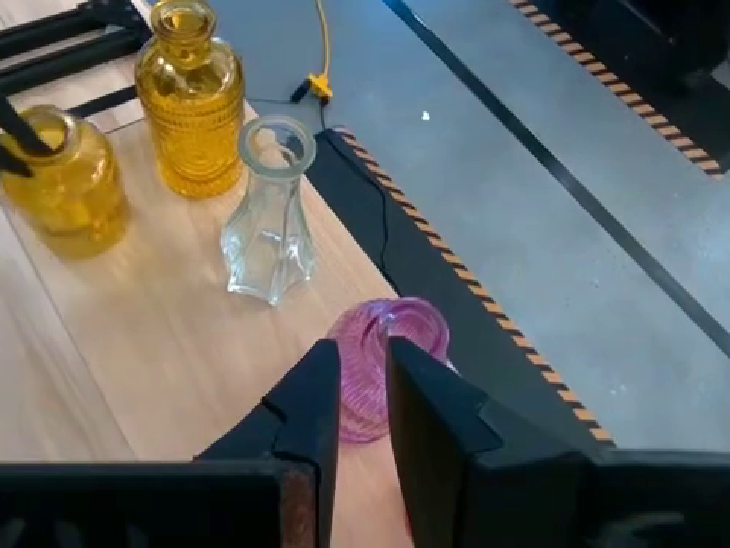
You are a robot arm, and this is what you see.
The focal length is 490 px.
(1) How deep is the yellow vase at (190, 84) relative to the fingertips, in the gripper's pointing direction (inches)?
Solution: About 7.9 in.
(2) Where does the yellow vase at (190, 84) sit, left or right, with respect to the gripper?
Solution: Left, as far as I can tell.
(3) On the wrist camera, does the arm need to shift up or down to be pointed dead at the yellow vase at (190, 84)?
Solution: Up, in the camera frame.
